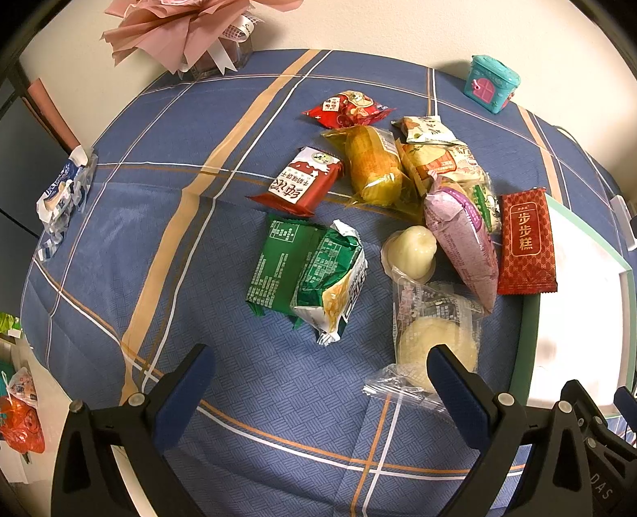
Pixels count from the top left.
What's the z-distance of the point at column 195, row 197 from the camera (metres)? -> 0.234 meters
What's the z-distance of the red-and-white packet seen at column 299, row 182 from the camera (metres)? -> 0.204 meters
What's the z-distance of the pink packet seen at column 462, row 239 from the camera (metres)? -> 0.147 meters
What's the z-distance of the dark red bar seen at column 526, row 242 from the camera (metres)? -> 0.170 meters
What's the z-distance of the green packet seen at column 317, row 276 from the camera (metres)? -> 0.140 meters
